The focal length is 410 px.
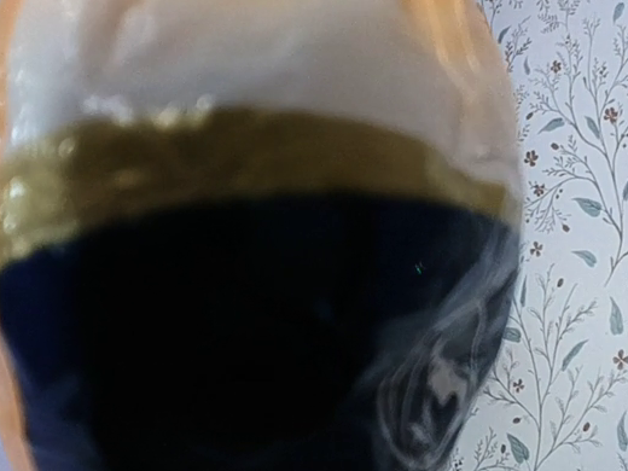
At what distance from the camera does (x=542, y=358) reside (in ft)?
1.055

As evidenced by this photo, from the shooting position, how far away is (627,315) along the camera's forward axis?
26.3cm

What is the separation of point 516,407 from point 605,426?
92 mm

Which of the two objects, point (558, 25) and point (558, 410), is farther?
point (558, 25)

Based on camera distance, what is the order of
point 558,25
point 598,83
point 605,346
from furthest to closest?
point 558,25 > point 598,83 > point 605,346

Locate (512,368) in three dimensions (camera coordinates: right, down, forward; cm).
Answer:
(18.9, 12.4, 34.5)

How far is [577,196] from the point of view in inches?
12.73

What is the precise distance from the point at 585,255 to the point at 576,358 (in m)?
0.088

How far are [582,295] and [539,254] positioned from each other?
0.200 ft

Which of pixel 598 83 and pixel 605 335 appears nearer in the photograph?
pixel 605 335

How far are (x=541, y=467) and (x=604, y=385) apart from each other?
0.093m

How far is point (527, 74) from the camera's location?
389 mm

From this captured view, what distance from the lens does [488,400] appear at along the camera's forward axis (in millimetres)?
358

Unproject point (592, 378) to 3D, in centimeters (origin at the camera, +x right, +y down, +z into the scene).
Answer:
(23.3, 11.6, 27.5)

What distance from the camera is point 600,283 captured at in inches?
11.41

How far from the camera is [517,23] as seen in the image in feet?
1.334

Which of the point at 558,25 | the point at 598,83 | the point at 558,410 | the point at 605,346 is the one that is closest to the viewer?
the point at 605,346

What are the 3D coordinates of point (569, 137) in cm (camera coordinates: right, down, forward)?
(24.7, -9.5, 33.9)

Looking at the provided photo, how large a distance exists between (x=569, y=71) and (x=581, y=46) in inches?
1.27

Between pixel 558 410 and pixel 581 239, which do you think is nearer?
pixel 558 410

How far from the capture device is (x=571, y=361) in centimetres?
29.6

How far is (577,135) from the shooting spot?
0.330m

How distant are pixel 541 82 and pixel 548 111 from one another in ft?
0.122
